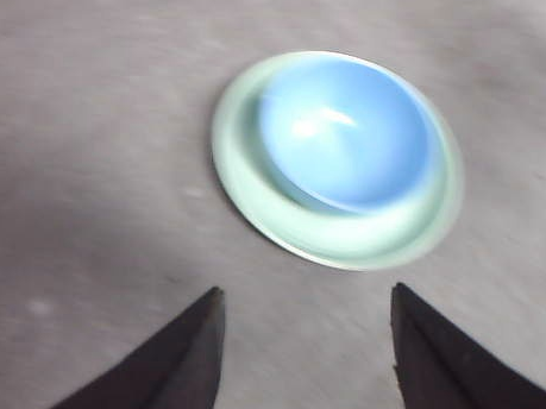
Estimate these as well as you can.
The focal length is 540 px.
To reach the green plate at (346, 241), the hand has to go right.
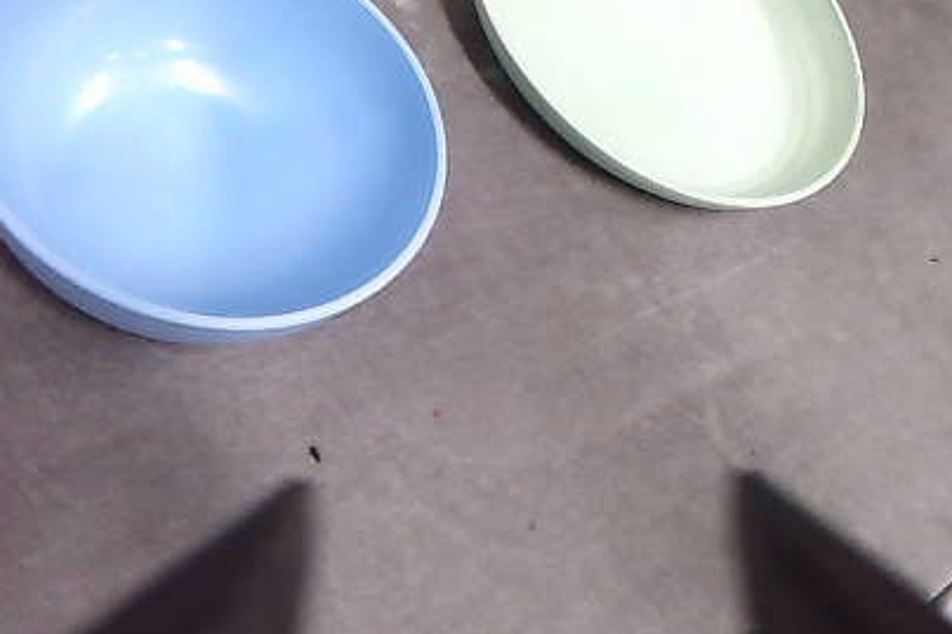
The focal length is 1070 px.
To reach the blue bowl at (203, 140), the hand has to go left.
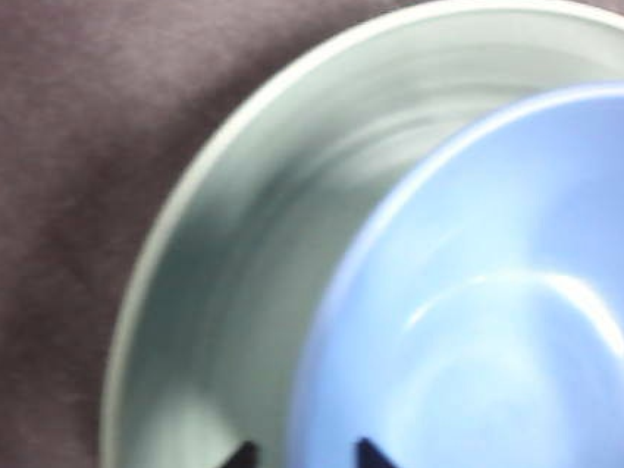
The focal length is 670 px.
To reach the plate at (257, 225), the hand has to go left.
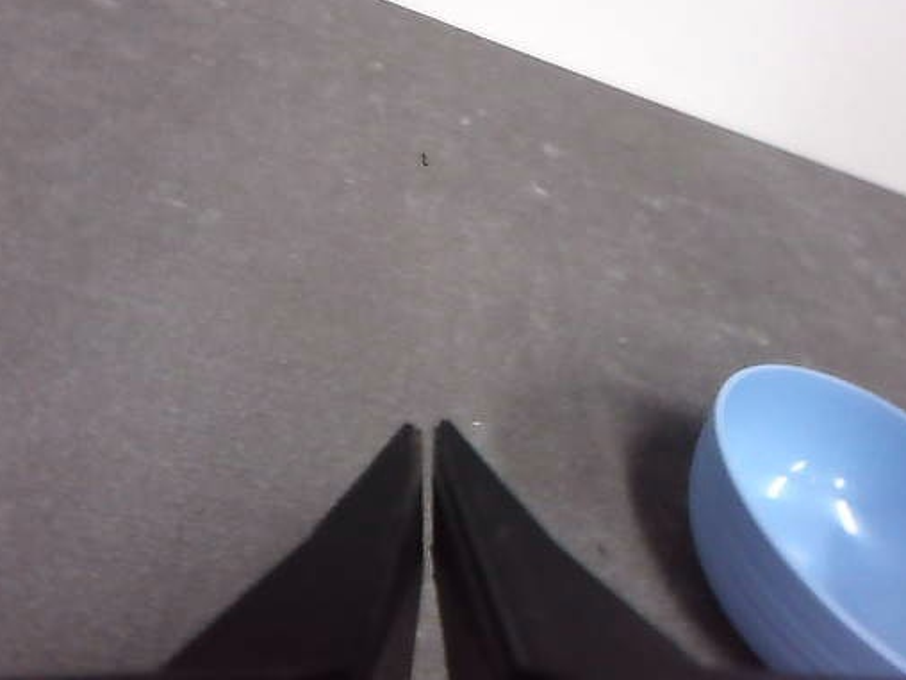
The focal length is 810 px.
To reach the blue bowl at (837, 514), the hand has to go right.
